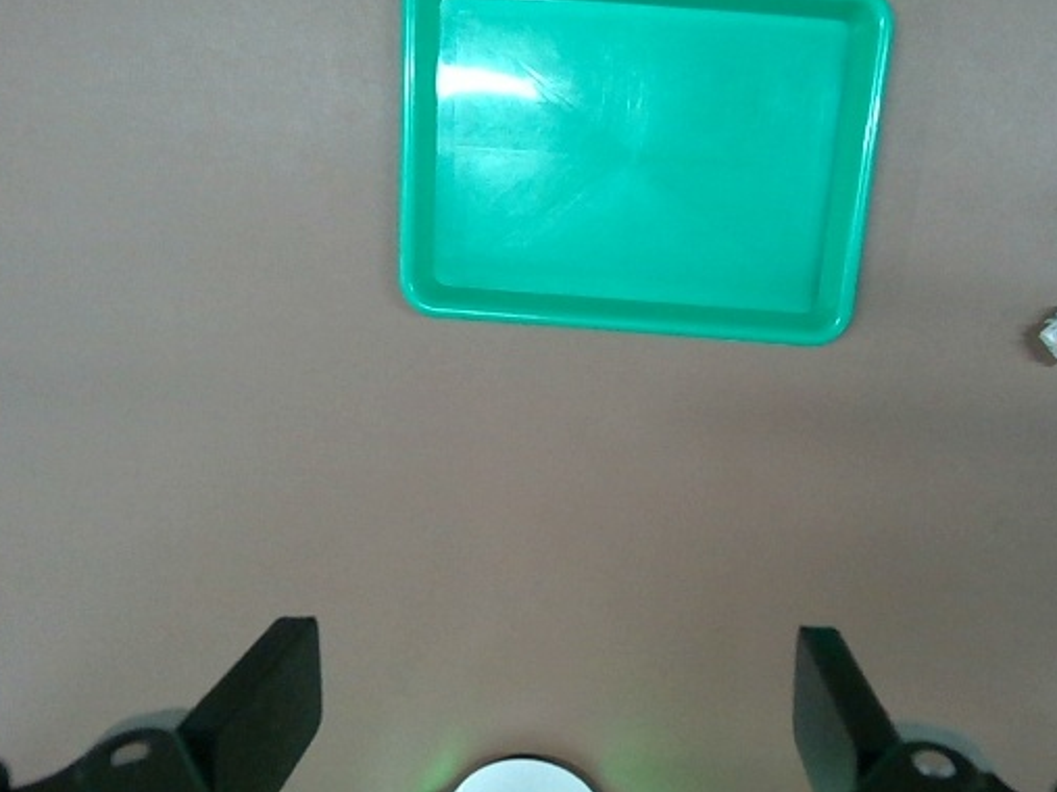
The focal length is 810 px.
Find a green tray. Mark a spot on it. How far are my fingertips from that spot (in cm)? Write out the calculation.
Where the fingertips would meet: pixel (558, 672), depth ≈ 16.4 cm
Green tray: pixel (645, 151), depth ≈ 59.8 cm
Ahead = object depth − fingertip depth = 59.8 − 16.4 = 43.4 cm
Right of the fingertips ≈ 3.7 cm
Down from the fingertips ≈ -22.2 cm
Total distance = √(ahead² + right² + down²) = √(43.4² + 3.7² + (-22.2)²) = 48.9 cm
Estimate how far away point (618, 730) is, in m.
0.72
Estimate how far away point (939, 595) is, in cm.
68.5
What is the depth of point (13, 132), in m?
0.60
